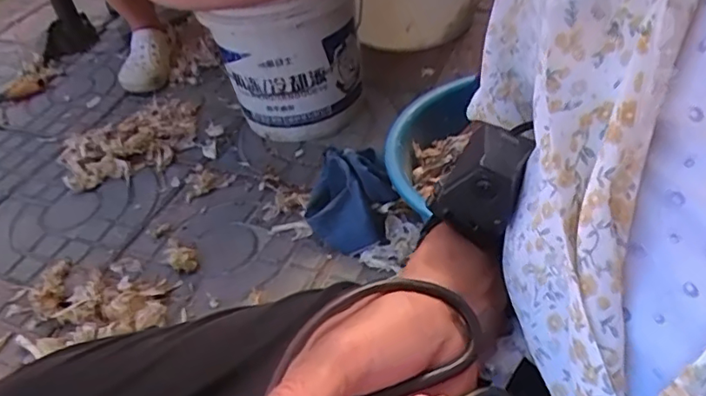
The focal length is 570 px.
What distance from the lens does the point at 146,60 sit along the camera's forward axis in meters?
1.02

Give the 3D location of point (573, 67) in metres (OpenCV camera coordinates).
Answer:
(0.083, -0.049, 0.216)

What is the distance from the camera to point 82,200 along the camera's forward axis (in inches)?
35.52

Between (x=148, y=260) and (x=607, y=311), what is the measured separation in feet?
2.34

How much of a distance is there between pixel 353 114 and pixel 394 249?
0.29 m

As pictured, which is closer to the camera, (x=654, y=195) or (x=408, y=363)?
(x=654, y=195)

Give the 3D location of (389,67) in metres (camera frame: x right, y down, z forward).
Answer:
(0.066, -0.232, 1.020)

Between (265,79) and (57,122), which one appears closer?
(265,79)

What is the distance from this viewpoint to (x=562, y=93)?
21.5 cm

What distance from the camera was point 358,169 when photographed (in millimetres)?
747

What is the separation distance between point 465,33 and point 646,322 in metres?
0.99

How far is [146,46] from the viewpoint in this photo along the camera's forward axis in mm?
1020

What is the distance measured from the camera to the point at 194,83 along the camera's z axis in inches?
41.90

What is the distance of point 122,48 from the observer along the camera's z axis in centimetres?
109.1

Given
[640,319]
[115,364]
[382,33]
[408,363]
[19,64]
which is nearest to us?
[640,319]

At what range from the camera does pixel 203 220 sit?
84.4cm

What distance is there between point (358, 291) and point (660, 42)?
139 millimetres

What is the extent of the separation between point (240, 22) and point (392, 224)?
338 mm

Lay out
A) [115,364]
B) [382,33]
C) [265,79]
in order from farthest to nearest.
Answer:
[382,33] > [265,79] > [115,364]

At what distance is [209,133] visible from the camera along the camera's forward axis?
3.169ft

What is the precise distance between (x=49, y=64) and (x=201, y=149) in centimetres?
43.9

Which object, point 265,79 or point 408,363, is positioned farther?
point 265,79

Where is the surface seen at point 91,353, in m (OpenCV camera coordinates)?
(-0.122, 0.073, 0.267)
